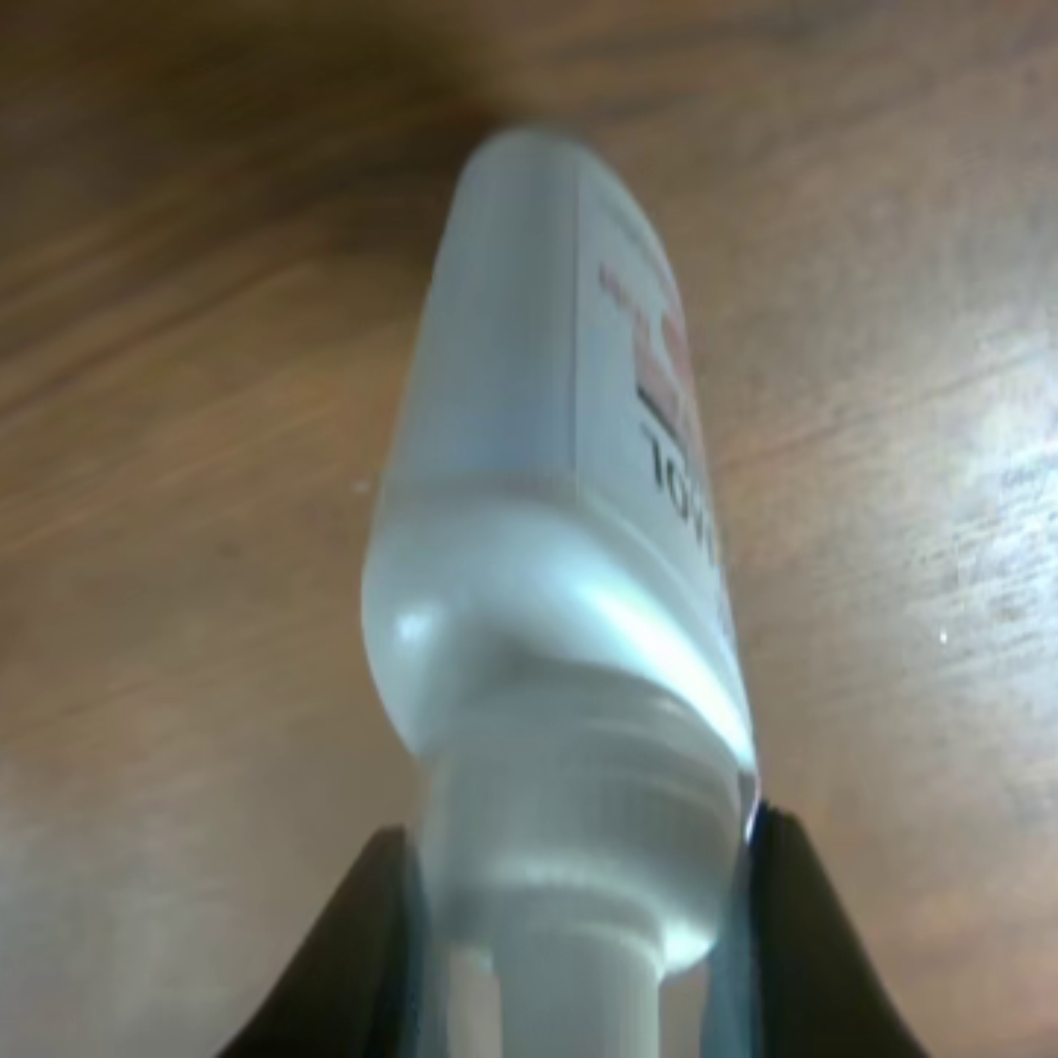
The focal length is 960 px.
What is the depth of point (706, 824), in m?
0.079
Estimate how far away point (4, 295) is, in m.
0.192
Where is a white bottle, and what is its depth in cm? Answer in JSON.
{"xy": [548, 633], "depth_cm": 8.7}
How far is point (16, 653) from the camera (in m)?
0.232
